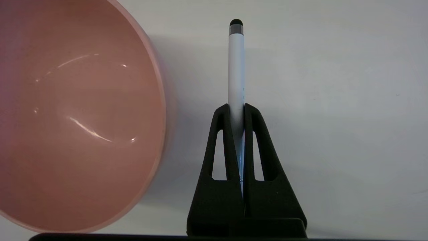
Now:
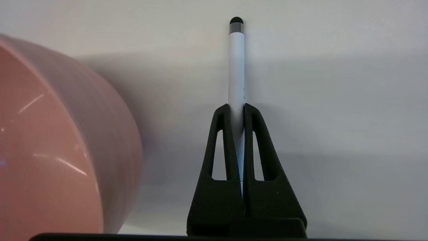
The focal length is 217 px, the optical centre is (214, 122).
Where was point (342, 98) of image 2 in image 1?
[325, 104]
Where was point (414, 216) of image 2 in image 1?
[372, 206]
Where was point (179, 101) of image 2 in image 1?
[187, 90]
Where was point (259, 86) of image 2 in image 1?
[261, 86]
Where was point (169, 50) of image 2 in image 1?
[185, 45]
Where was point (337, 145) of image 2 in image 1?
[319, 142]
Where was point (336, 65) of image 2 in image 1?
[323, 77]
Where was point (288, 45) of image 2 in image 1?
[288, 56]
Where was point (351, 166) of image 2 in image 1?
[328, 161]
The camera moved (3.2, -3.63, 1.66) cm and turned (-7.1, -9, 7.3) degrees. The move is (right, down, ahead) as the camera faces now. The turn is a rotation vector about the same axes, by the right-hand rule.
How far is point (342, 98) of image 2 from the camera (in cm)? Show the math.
Match in image 1: (325, 104)
Lens distortion: small
Corrected for the turn = (325, 104) rotated by (7.1, 9, -7.3) degrees = (370, 55)
Shift in y = 55 - 98 = -43 px
Pixels from centre = 55 - 122 = -67 px
Depth = (focal length * move down - pixels from centre * move ahead) / shift = (217 * (-3.63) - (-67) * 1.66) / (-43) = (-787.71 - (-111.22)) / (-43) = -676.49 / (-43) = 15.7 cm
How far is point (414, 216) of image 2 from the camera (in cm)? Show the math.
Match in image 1: (372, 206)
Lens distortion: small
Corrected for the turn = (372, 206) rotated by (7.1, 9, -7.3) degrees = (433, 161)
Shift in y = 161 - 216 = -55 px
Pixels from centre = 161 - 122 = 39 px
Depth = (focal length * move down - pixels from centre * move ahead) / shift = (217 * (-3.63) - 39 * 1.66) / (-55) = (-787.71 - 64.74) / (-55) = -852.45 / (-55) = 15.5 cm
